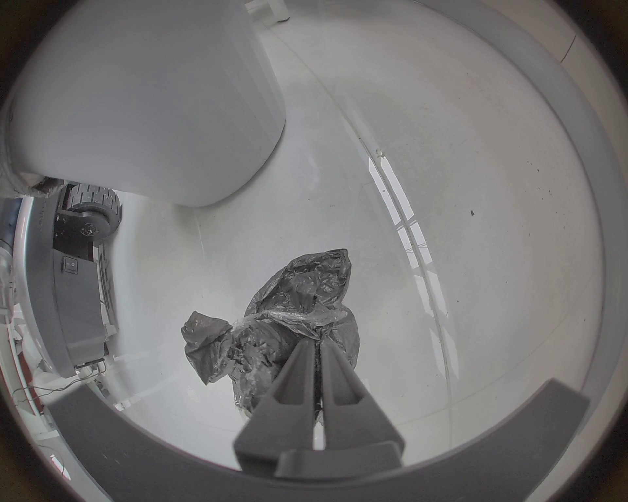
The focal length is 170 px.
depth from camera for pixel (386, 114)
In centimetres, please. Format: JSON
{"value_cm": 13.5}
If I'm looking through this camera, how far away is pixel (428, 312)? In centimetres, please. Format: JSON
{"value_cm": 12.3}
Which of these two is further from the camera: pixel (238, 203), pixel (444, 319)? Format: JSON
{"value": "pixel (238, 203)"}
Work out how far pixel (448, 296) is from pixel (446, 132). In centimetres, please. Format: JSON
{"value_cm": 15.9}
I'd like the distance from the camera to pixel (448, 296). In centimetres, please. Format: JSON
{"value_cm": 12.0}
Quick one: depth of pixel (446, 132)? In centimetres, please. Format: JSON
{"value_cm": 12.0}
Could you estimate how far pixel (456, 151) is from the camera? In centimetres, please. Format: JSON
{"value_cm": 11.9}
